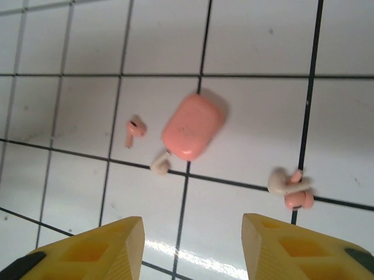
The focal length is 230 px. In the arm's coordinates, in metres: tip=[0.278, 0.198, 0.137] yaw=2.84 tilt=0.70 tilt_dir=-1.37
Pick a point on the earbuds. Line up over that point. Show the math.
Earbuds: pixel (134, 132)
Spot straight below the gripper: (244, 197)
Error right in the image ≈ -0.108 m
Error up in the image ≈ 0.067 m
Image right, in the arm's axes = (cos(yaw), sin(yaw)) = (cos(2.84), sin(2.84)) = (-0.955, 0.297)
Image up, in the arm's axes = (-sin(yaw), cos(yaw)) = (-0.297, -0.955)
Move = error right × image right + error up × image up = -0.108 × (-0.955, 0.297) + 0.067 × (-0.297, -0.955) = (0.083, -0.096) m
Target = tip + move = (0.278, 0.198) + (0.083, -0.096) = (0.361, 0.102) m
Length of the move = √(0.083² + (-0.096)²) = 0.127 m
Lined up before moving (within 0.02 m)? 0.127 ≥ 0.02, so no
